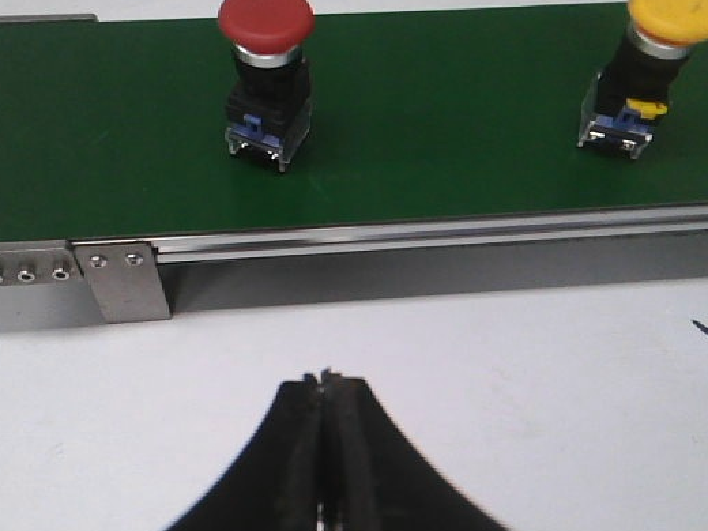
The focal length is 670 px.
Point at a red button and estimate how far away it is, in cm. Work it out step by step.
Pixel: (267, 18)
Opposite edges: (219, 19), (313, 19)
Span in pixels = 313 - 219 = 94 px
Actual span ~ 3.8 cm
Distance = focal length * actual span / span in pixels = 670 * 3.8 / 94 = 27.1 cm
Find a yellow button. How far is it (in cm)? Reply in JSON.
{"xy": [676, 11], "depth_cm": 27.4}
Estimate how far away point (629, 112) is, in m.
0.308
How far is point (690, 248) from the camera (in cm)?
39.3
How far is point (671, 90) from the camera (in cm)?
35.6
